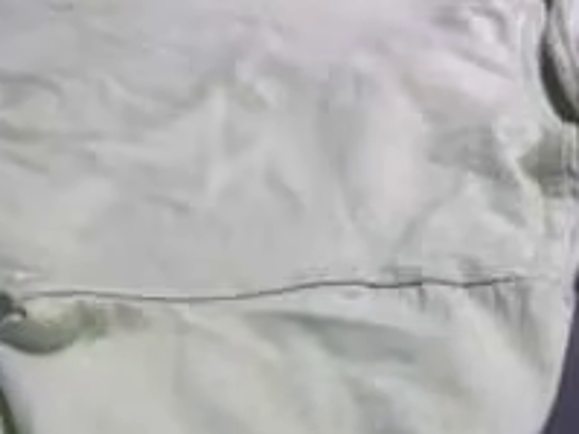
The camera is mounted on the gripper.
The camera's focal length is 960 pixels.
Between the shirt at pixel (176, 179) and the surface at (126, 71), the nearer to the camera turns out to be the shirt at pixel (176, 179).
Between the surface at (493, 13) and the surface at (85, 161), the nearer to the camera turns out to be the surface at (85, 161).
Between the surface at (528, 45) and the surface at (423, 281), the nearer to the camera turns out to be the surface at (423, 281).
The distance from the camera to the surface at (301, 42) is fifty-two centimetres.
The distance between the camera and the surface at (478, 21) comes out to fifty-two centimetres.
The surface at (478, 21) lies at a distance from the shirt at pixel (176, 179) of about twenty centimetres.
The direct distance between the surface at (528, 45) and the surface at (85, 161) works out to twenty-three centimetres.
